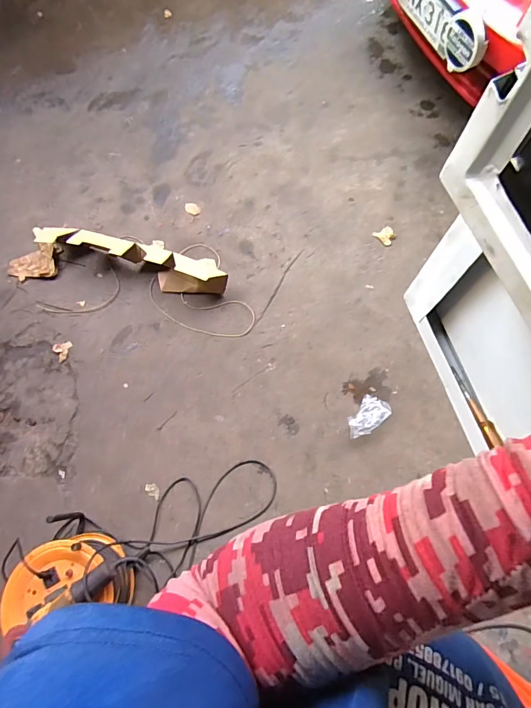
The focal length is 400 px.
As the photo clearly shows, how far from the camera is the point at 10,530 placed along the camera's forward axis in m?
1.315

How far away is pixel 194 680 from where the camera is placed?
16.9cm

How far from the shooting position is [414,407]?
1.374 m

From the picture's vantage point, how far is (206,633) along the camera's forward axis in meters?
0.198

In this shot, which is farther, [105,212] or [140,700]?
[105,212]

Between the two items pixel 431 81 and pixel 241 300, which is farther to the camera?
pixel 431 81

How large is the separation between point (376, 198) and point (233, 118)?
2.562 feet

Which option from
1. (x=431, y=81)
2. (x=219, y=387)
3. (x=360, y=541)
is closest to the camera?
(x=360, y=541)

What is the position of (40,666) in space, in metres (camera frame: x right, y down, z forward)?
(-0.104, 0.144, 0.183)

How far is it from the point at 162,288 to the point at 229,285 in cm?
25.7

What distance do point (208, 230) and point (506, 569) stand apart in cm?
161.3

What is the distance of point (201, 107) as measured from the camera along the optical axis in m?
1.879

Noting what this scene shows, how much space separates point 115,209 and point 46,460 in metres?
1.018

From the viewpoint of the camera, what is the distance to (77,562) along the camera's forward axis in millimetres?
1086

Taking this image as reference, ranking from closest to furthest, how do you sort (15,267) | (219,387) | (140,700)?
(140,700), (219,387), (15,267)

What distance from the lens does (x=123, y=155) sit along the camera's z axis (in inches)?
68.87

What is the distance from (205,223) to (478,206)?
142.0 cm

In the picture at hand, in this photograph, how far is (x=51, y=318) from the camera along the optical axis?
1497mm

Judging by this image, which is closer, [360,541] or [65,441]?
[360,541]

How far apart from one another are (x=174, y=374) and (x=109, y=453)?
0.339 metres

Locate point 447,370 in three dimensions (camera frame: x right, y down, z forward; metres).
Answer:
(0.302, 0.027, 0.659)

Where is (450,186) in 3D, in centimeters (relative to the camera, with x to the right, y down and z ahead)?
(17.9, -16.3, 38.6)

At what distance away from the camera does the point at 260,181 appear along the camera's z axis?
67.38 inches
